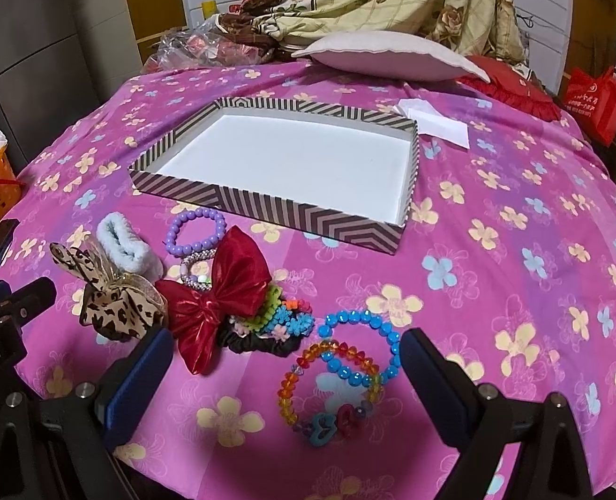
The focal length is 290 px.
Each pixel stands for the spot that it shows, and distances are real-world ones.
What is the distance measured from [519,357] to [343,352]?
0.514 ft

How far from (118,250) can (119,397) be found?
189mm

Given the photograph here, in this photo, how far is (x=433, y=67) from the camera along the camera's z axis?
484 millimetres

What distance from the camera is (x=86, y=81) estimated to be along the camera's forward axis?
93.6cm

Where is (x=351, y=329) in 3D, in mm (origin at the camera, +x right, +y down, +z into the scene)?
(33, 60, 210)

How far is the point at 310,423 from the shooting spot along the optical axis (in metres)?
0.165

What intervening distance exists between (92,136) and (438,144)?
0.704 meters

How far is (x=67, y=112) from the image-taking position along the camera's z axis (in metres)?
0.895

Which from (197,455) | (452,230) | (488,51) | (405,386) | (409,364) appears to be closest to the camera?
(409,364)

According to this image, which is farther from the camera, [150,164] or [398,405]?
[150,164]

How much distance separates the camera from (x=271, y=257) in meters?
0.256

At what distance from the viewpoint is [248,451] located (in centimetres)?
15.2

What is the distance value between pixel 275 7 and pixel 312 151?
0.890m

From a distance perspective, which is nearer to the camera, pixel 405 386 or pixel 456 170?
pixel 405 386

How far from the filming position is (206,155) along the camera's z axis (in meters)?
0.370

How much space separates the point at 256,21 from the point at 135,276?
3.346 feet

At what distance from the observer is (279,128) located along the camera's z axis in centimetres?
40.8

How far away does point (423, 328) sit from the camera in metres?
0.208

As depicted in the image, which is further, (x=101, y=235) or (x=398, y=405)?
(x=101, y=235)

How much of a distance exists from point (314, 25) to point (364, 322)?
3.070 feet

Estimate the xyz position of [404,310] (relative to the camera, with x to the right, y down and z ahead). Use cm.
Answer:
(7.8, 4.9, 21.9)

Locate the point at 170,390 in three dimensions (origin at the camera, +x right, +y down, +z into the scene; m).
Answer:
(-0.099, 0.105, 0.176)

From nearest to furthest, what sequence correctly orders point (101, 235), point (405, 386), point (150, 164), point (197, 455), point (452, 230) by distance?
point (197, 455), point (405, 386), point (101, 235), point (452, 230), point (150, 164)
